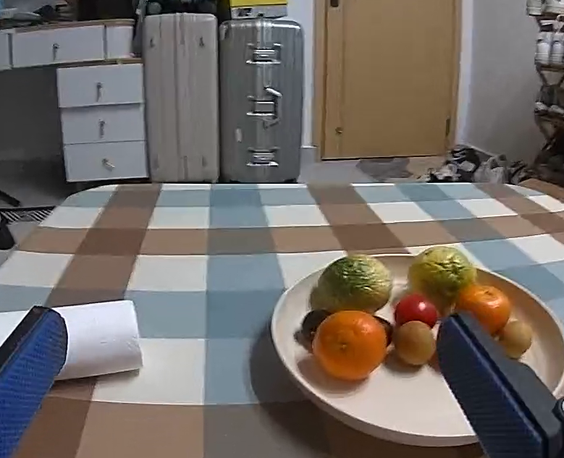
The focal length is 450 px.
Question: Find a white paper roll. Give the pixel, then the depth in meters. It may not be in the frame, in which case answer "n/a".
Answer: column 90, row 340, 0.26 m

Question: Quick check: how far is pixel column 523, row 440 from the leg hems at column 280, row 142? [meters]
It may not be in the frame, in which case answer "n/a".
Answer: n/a

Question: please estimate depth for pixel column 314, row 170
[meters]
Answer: 2.42 m

